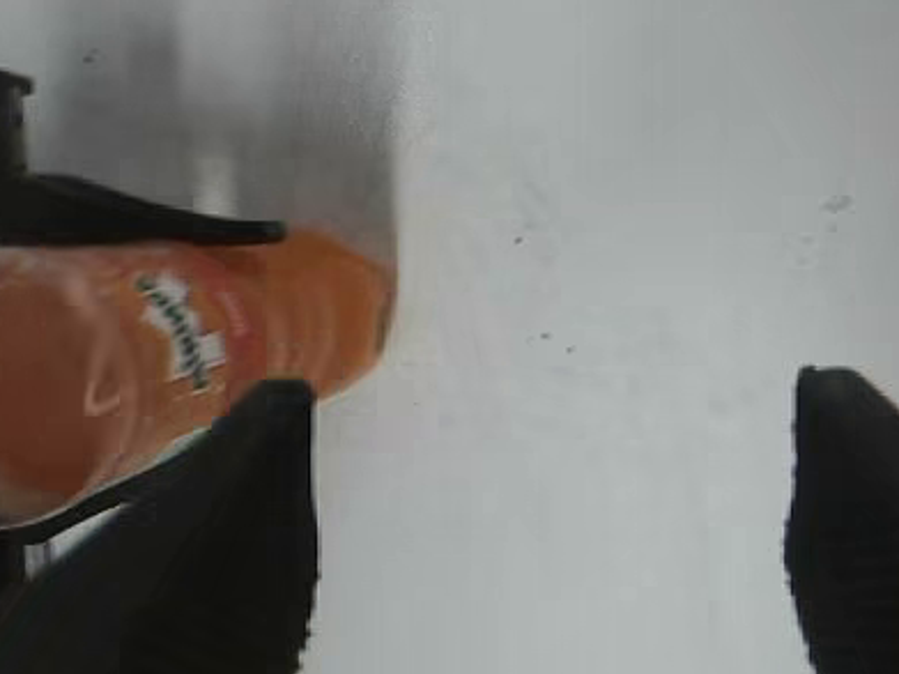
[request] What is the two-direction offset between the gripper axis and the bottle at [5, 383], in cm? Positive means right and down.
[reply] [-10.4, 4.5]
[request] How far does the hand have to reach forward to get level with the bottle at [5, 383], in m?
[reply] 0.090
